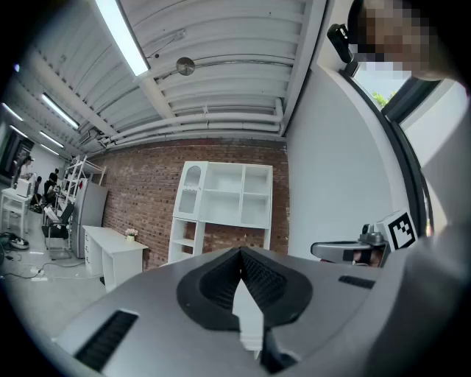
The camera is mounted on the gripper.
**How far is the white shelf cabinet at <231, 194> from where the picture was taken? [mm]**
1193mm

